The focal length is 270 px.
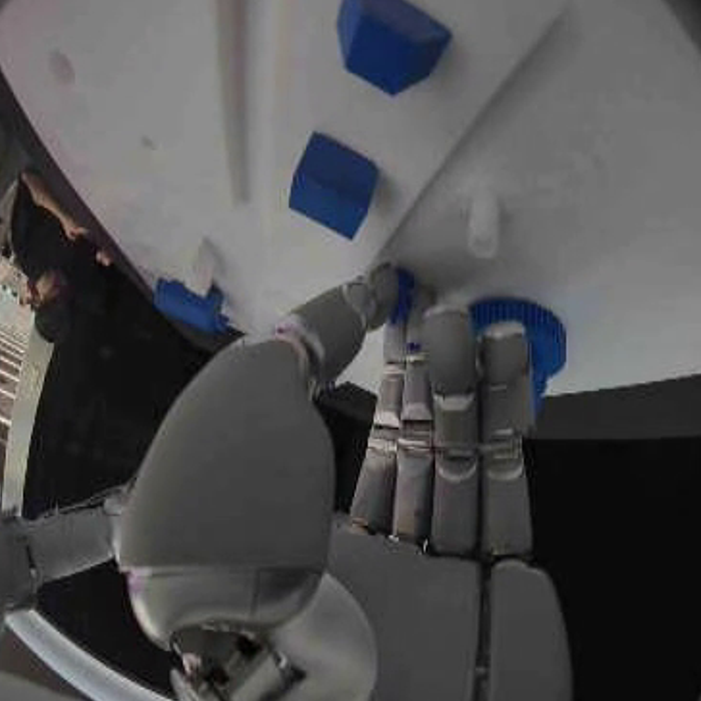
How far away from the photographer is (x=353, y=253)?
0.107 meters

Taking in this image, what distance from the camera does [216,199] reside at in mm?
106

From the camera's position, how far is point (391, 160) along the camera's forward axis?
0.217ft

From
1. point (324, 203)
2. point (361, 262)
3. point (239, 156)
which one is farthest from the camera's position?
point (361, 262)

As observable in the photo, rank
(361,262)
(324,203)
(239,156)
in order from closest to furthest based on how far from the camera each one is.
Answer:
1. (324,203)
2. (239,156)
3. (361,262)

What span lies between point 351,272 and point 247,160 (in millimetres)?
60

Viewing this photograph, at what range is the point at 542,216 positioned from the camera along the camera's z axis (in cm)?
6.8

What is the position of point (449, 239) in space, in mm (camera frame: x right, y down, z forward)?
(37, -34, 91)

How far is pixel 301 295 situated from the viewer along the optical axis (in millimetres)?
163

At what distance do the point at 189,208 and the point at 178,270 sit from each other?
7.3 cm

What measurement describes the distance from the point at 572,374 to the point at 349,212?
0.160m

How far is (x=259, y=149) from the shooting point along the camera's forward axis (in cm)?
8.4

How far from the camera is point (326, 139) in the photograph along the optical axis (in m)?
0.066

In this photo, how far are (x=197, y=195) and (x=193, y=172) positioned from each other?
1.4 cm

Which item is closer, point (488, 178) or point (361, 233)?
point (488, 178)

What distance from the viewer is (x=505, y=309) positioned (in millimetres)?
104

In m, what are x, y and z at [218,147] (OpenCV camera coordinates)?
(-0.047, -0.060, 0.078)

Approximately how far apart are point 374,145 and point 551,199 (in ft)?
0.180

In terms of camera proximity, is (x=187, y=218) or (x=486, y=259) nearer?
(x=486, y=259)

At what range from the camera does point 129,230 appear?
0.427 feet

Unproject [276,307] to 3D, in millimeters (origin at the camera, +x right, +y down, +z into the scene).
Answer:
(-56, -27, 194)

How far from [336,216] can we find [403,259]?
0.050 m

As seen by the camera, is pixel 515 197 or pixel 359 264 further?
pixel 359 264
